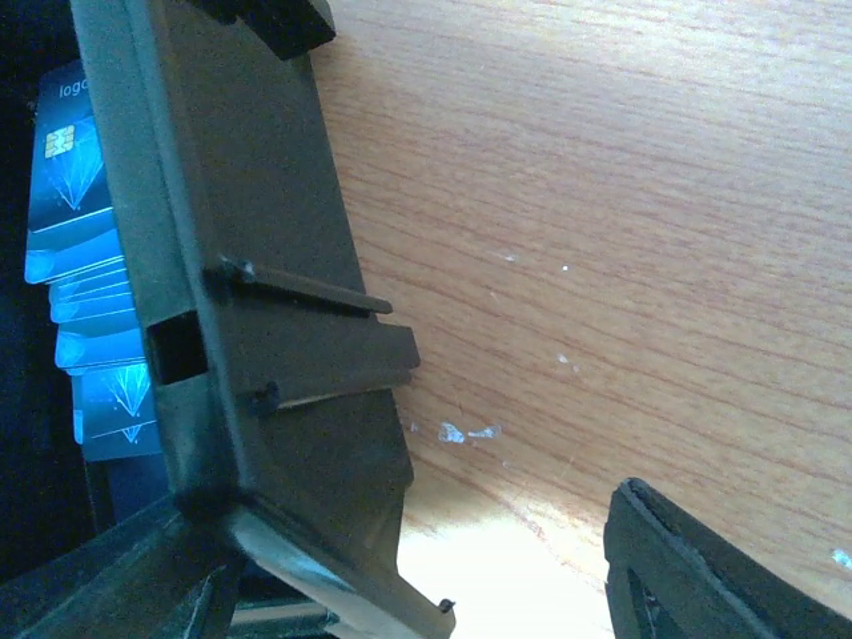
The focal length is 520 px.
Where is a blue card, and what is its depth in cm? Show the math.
Position in the image: (101, 340)
Edges: (94, 317), (100, 365)
Size in the image = √((100 - 94)² + (365 - 317)²) = 48 px
True size ≈ 1.3 cm
Depth = focal length × true size / size in the image = 520 × 1.3 / 48 = 14.1 cm
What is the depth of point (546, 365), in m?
0.120
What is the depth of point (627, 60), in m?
0.119
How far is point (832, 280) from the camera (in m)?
0.105
